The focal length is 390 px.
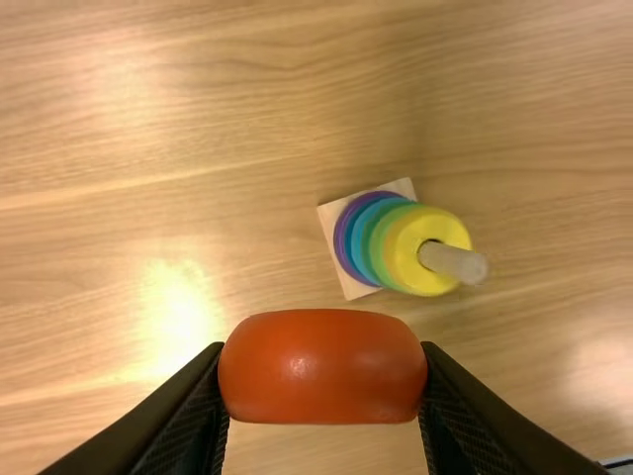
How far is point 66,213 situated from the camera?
12.57 inches

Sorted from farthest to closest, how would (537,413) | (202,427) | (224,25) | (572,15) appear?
(537,413), (572,15), (224,25), (202,427)

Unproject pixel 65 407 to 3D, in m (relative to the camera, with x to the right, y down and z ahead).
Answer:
(-0.220, 0.149, 0.332)

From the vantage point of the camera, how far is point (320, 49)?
328mm

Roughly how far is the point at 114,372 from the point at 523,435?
0.358m

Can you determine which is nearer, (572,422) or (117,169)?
(117,169)

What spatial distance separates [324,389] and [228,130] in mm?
294

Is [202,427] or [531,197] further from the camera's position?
[531,197]

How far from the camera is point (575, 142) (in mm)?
357

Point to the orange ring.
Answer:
(323,367)

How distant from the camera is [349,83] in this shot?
33.3 centimetres

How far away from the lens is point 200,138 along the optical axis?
0.325 meters

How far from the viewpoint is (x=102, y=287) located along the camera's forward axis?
327mm

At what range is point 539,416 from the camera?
0.374 m

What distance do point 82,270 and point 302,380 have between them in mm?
324

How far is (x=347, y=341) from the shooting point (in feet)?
0.227

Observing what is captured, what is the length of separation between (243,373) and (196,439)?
1.7 centimetres

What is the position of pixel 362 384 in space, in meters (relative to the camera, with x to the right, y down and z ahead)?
(0.007, 0.026, 0.068)
